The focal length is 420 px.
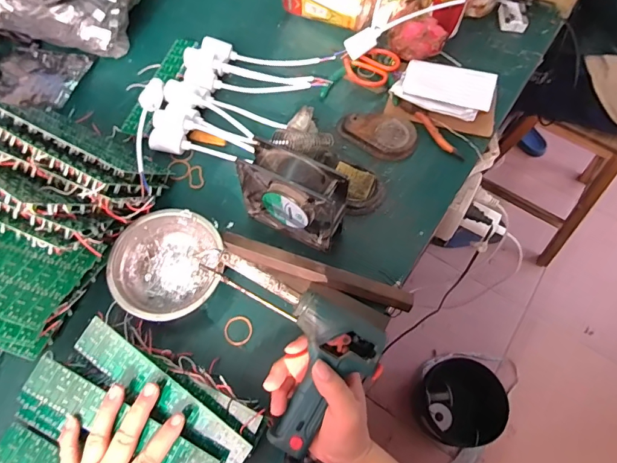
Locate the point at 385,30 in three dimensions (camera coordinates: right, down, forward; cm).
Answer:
(12.0, -31.3, 65.5)

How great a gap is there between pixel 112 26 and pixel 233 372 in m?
0.556

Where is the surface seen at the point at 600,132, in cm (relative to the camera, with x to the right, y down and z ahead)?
(68.2, -23.1, 97.5)

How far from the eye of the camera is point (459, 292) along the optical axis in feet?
3.972

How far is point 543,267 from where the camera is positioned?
1351mm

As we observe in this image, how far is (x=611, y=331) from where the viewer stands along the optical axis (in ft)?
4.110

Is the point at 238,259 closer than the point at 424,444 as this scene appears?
Yes

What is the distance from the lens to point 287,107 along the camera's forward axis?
0.641m

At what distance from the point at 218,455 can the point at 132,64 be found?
594 mm

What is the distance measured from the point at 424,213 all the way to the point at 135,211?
36.4cm

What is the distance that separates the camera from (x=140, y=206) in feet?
1.666

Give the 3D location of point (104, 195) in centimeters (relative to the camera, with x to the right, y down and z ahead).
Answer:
(-22.0, -3.8, 45.1)

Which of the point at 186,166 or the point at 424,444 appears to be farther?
the point at 424,444

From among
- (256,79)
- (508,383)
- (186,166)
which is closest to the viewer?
(186,166)

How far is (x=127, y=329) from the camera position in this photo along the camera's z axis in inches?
17.81

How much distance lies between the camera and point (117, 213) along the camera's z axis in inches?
19.04

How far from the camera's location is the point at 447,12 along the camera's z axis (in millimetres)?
669

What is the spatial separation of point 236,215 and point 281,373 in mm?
232

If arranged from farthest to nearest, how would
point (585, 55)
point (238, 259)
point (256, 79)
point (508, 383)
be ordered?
point (508, 383), point (585, 55), point (256, 79), point (238, 259)

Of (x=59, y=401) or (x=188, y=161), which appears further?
(x=188, y=161)

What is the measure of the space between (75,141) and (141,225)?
0.419 feet

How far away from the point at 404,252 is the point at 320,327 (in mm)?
200

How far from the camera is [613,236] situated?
1420 mm
